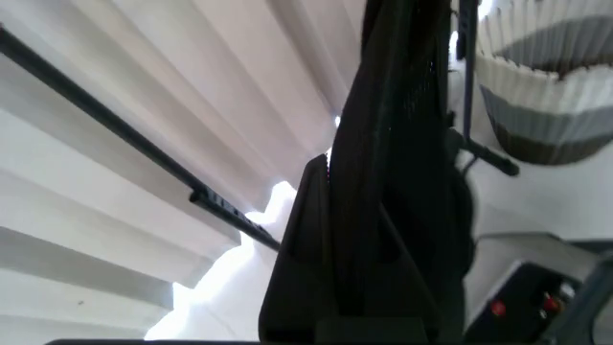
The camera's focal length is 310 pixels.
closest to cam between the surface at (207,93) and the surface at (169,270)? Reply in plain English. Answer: Closer: the surface at (207,93)
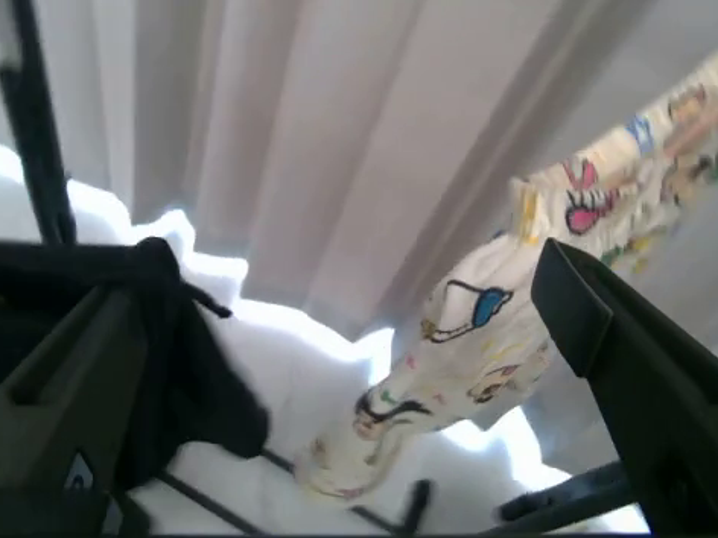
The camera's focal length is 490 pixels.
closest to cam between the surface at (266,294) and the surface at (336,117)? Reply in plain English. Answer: Closer: the surface at (336,117)
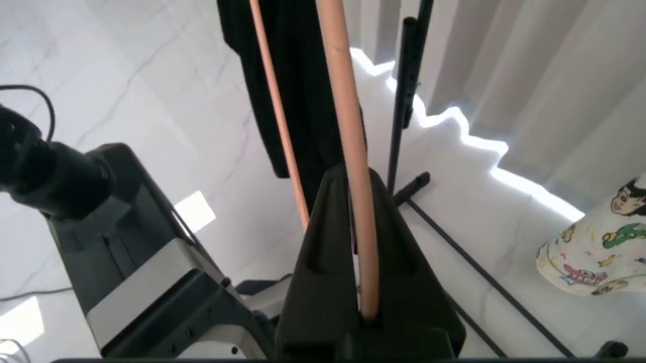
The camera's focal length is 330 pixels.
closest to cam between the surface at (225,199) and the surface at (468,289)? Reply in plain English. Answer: Closer: the surface at (468,289)
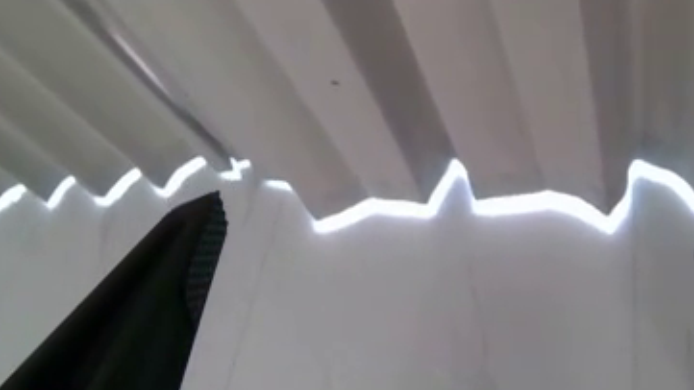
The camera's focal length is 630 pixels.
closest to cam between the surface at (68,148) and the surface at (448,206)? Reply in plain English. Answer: Closer: the surface at (448,206)
